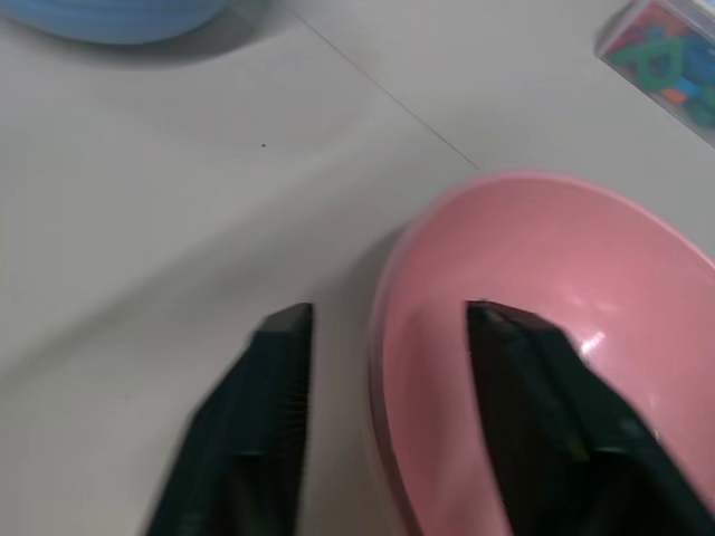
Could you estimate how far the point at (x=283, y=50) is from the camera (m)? 0.211 m
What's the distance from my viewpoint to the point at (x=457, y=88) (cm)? 24.5 cm
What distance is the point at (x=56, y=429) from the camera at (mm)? 114 mm
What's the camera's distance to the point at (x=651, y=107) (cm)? 31.9 cm
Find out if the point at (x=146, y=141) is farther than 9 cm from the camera yes
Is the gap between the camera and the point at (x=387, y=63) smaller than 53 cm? yes
